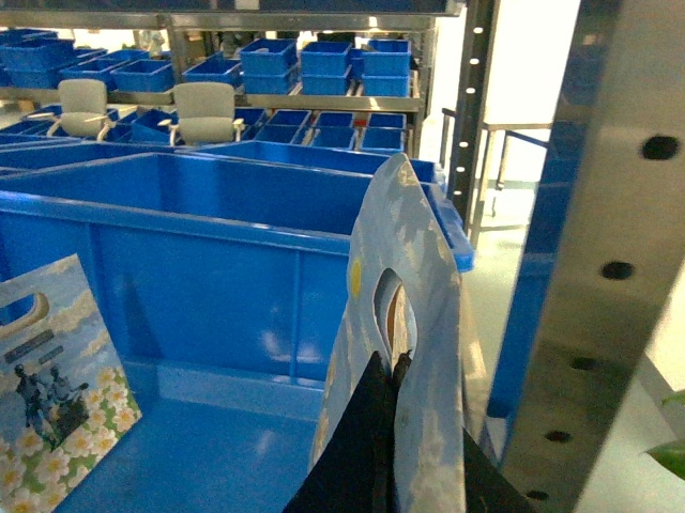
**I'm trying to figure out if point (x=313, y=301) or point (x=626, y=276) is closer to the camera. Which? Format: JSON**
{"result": "point (x=626, y=276)"}

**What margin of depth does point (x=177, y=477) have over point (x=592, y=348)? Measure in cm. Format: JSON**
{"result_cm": 14}

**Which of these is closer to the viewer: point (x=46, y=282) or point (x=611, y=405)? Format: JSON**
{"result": "point (x=611, y=405)"}

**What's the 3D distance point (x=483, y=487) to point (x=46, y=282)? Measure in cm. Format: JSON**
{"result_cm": 34}

